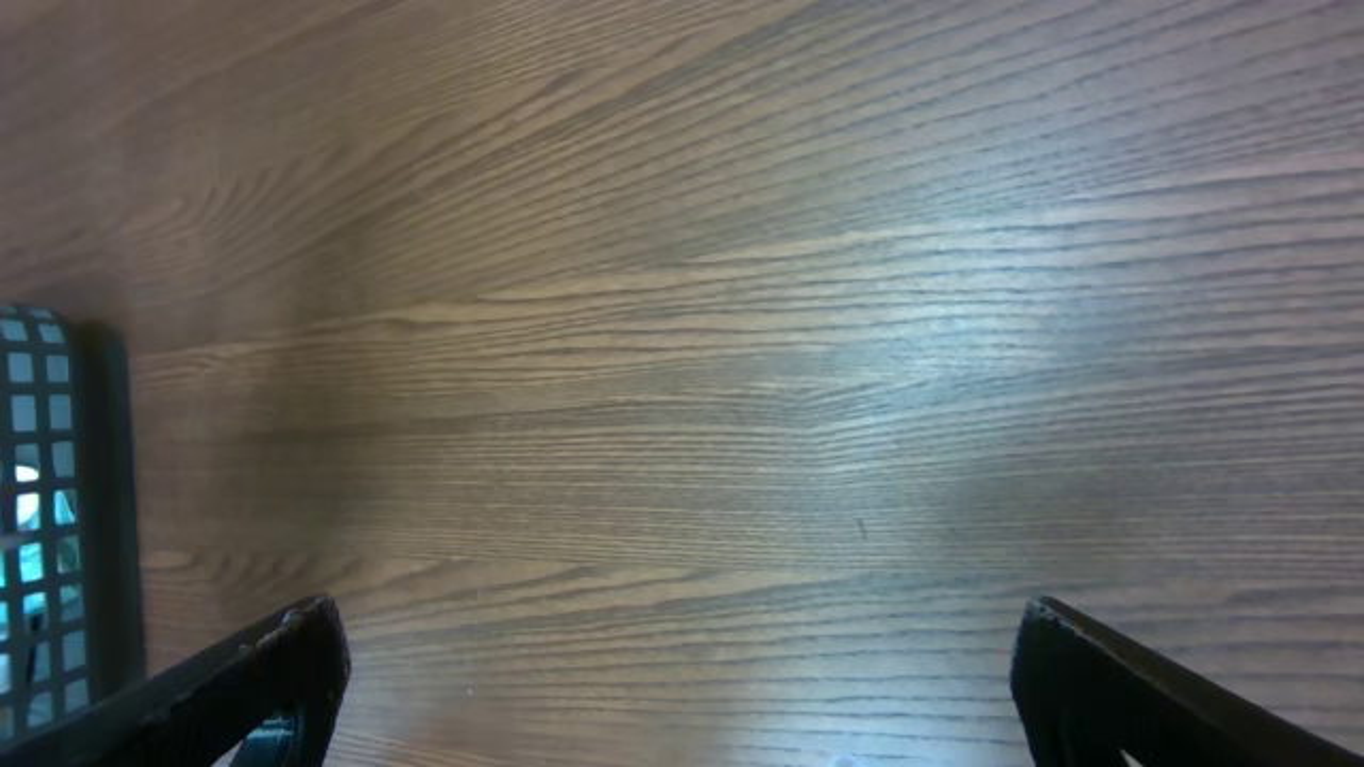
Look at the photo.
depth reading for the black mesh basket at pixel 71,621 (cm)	52.0
